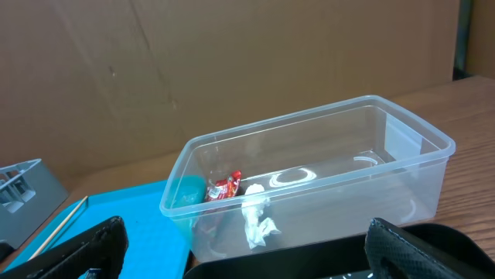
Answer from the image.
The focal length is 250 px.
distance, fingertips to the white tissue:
20.6cm
